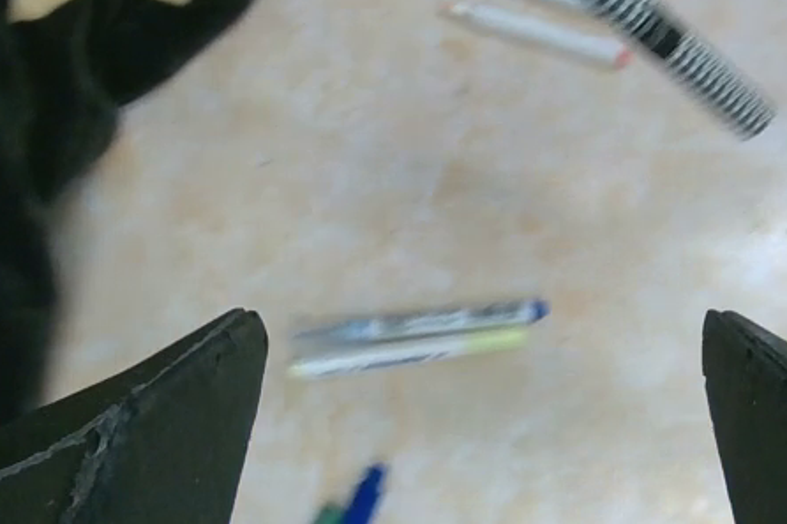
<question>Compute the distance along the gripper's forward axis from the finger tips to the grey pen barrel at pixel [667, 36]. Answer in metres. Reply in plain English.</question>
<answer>Along the gripper's pointing direction, the grey pen barrel at pixel [667, 36] lies ahead of the fingertips by 0.061m.</answer>
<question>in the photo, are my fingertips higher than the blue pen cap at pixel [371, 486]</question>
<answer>Yes.</answer>
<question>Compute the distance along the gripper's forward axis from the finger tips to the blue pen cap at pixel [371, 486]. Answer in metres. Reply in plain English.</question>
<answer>Along the gripper's pointing direction, the blue pen cap at pixel [371, 486] lies ahead of the fingertips by 0.066m.</answer>
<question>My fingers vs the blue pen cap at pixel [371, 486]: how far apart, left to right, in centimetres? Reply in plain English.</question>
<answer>For the fingers to line up with the blue pen cap at pixel [371, 486], the hand should shift 5.4cm left.</answer>
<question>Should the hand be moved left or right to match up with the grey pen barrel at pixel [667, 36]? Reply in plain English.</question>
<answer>The side of the gripper that the grey pen barrel at pixel [667, 36] is on is the right.</answer>
